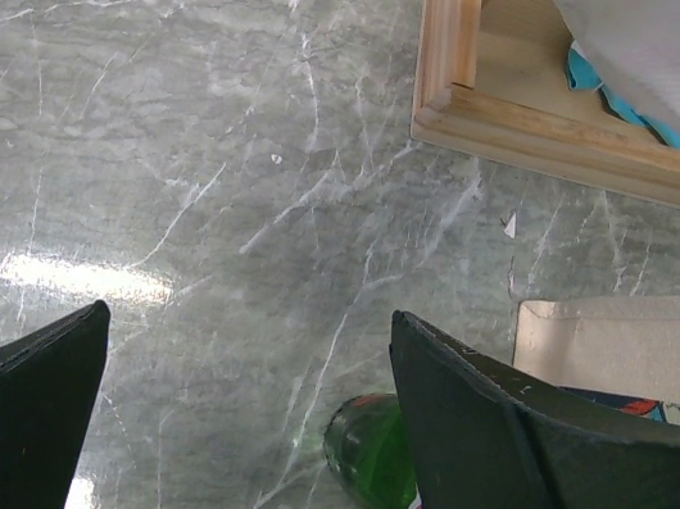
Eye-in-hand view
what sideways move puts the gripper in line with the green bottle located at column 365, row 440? 55 mm right, more or less.
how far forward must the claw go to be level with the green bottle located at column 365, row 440 That'd be 10 mm.
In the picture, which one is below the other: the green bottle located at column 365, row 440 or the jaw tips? In the picture, the green bottle located at column 365, row 440 is below the jaw tips.
